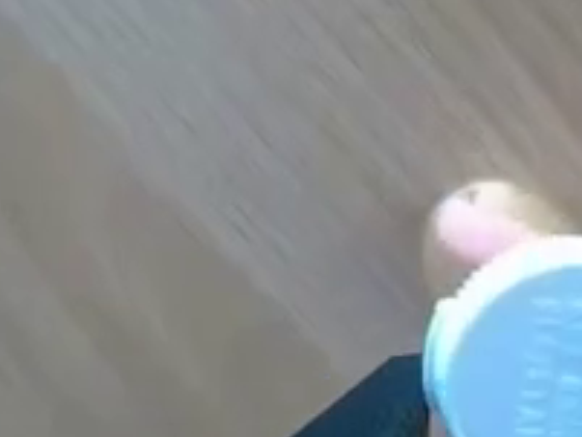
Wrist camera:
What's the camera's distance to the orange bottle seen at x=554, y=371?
about 9.2 cm
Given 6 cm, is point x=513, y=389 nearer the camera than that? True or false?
false
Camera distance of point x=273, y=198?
about 15.5 cm
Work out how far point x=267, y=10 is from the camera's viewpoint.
about 14.8 cm
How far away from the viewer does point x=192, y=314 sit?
about 16.2 cm
